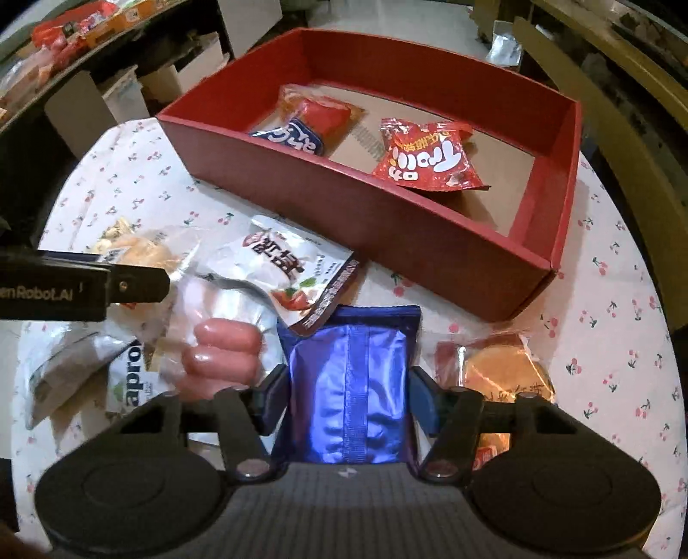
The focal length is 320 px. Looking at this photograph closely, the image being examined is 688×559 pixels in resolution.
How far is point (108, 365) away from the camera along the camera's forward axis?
0.559ft

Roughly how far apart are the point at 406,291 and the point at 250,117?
23.2cm

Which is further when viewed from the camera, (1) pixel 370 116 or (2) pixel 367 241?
(1) pixel 370 116

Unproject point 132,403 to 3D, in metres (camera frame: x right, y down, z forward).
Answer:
(-0.127, 0.062, 0.152)

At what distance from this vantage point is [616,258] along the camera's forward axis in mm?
190

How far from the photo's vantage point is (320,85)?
0.981ft

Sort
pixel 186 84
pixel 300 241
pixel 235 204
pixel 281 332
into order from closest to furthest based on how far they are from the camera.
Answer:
pixel 281 332 → pixel 300 241 → pixel 235 204 → pixel 186 84

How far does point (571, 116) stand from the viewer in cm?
17.2

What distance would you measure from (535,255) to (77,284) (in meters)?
0.18

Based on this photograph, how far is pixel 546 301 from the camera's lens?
0.590 feet

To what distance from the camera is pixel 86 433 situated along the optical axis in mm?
159

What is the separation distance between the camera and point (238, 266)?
0.18 metres

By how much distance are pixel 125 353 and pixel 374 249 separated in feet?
0.56

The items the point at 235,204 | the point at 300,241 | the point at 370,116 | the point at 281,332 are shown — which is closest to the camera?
the point at 281,332

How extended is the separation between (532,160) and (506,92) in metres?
0.07

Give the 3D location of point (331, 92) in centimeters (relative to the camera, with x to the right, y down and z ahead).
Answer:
(-1.6, -22.0, 29.0)

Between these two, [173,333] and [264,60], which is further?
[264,60]

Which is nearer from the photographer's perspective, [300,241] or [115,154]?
[300,241]

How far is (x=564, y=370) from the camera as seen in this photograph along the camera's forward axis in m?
0.16

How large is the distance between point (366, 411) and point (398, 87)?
0.29m

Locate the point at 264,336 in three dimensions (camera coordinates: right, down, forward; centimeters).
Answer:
(-4.7, 2.1, 17.6)

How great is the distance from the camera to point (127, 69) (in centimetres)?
46.3

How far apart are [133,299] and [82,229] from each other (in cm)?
22.1
